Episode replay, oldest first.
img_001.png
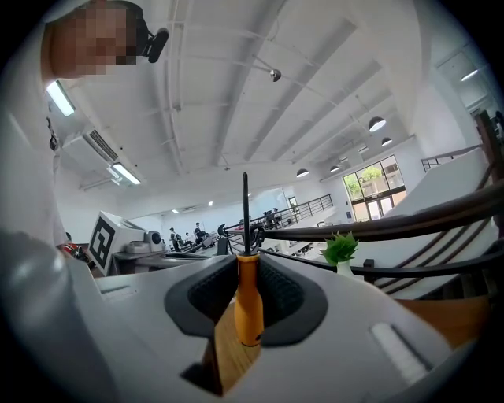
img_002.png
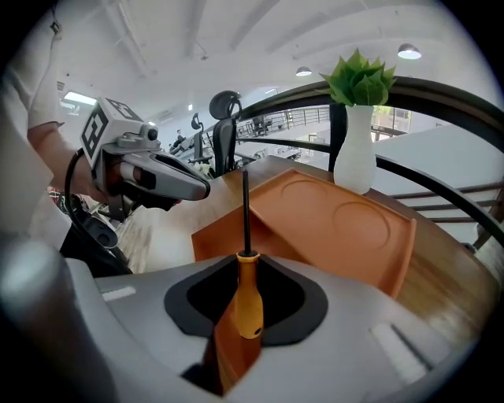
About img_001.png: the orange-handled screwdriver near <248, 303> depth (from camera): 10cm
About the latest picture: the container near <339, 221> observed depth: 14cm
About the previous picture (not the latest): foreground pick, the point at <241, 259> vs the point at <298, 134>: The point at <241, 259>
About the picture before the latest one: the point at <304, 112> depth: 307cm
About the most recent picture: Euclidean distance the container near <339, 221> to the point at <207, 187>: 18cm
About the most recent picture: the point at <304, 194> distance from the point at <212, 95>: 485cm
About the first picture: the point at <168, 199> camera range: 404cm
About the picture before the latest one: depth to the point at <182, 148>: 316cm
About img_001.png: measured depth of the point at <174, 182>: 414cm
